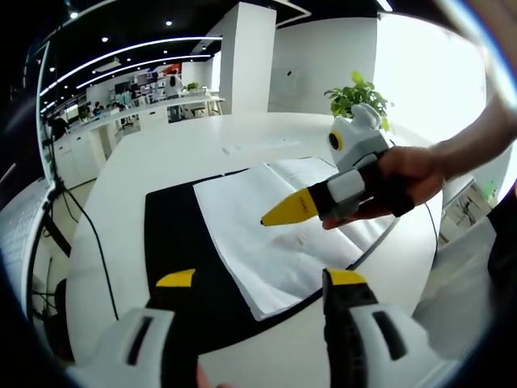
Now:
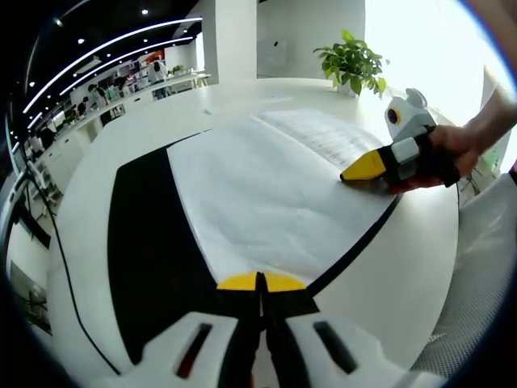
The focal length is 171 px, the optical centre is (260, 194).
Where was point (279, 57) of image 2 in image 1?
[291, 87]
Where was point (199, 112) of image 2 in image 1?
[217, 149]
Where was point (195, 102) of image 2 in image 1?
[212, 135]
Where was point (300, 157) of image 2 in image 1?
hidden
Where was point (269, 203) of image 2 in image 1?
[277, 246]
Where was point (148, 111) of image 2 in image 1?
[166, 135]
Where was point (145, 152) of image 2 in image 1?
[171, 184]
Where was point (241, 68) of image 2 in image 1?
[254, 95]
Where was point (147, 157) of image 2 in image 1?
[174, 190]
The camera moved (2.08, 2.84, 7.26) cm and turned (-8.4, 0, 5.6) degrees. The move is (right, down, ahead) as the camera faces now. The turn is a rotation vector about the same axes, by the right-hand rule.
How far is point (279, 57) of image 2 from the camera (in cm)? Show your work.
Same point in image 1: (291, 87)
Lens distortion: too large to triangulate
Depth ≈ 240.2 cm
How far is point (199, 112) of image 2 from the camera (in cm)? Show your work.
Same point in image 1: (217, 149)
Lens distortion: too large to triangulate
Depth ≈ 41.6 cm
